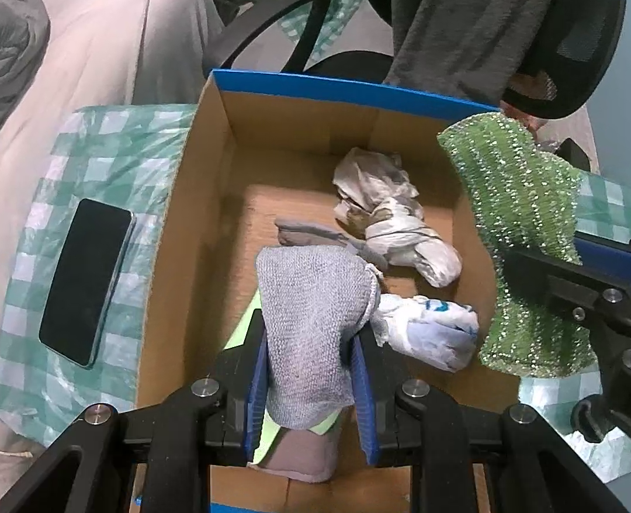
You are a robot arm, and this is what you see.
viewer distance to the spot at pixel (594,285): 9 cm.
nearest pick (the spot at pixel (544,247), the spot at pixel (219,72)): The spot at pixel (544,247).
the spot at pixel (544,247)–the spot at pixel (594,285) distance: 3 cm.
the spot at pixel (276,65) depth value: 120 cm.
the spot at pixel (223,303) observed depth: 30 cm.
the spot at pixel (224,50) vs the spot at pixel (3,263) closest: The spot at pixel (224,50).
